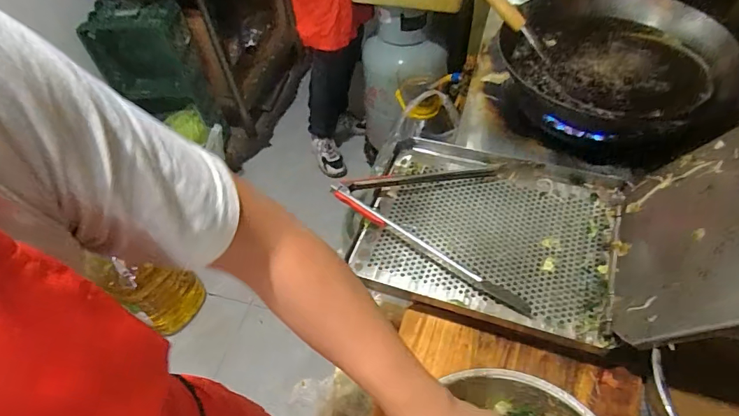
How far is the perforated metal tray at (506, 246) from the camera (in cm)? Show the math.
Opposite edges: (351, 194), (614, 239)
Actual size ≈ 42.2 cm
Size in the image = sqrt((614 - 351)^2 + (239 - 194)^2) = 267 px
Focal length ≈ 440 px
Depth = focal length * actual size / size in the image = 440 * 42.2 / 267 = 69.5 cm
